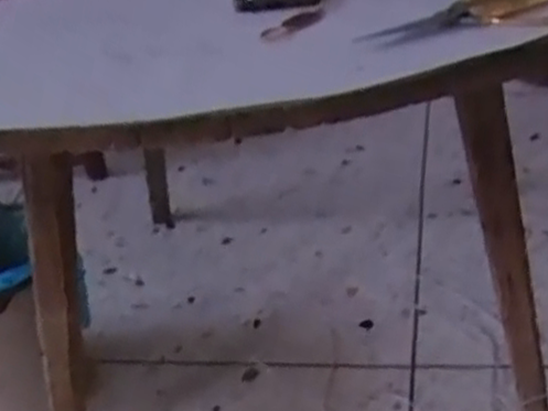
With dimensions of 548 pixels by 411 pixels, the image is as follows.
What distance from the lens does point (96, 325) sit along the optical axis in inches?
54.97

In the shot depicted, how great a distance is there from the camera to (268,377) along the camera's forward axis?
3.921ft

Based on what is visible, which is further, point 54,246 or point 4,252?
point 4,252

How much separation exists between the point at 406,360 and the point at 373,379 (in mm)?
63

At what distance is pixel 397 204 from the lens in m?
1.59

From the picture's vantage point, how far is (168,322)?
136.1cm

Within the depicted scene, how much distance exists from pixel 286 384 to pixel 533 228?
0.56 m

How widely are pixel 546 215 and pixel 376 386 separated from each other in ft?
1.68

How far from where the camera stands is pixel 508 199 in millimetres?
847

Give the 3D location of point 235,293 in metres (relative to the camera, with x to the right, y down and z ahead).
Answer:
(-0.065, 0.151, 1.362)

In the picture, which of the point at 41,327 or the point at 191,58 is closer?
the point at 191,58

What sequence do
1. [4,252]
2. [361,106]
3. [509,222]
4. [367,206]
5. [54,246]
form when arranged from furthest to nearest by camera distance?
[367,206], [4,252], [54,246], [509,222], [361,106]

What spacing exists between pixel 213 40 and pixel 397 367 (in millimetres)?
669

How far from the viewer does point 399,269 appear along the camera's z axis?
1352mm

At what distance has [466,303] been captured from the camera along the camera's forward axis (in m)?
1.24

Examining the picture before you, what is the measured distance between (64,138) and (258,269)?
912mm

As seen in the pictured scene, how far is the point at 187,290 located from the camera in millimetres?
1419

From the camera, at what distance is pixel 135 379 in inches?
48.53

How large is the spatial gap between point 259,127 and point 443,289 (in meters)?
0.83

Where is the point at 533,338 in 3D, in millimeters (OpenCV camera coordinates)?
(307, 158, 926)

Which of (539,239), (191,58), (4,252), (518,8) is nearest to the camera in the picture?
(518,8)

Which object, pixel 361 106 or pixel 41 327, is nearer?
pixel 361 106

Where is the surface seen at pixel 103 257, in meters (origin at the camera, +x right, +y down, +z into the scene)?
(-0.328, 0.101, 1.558)
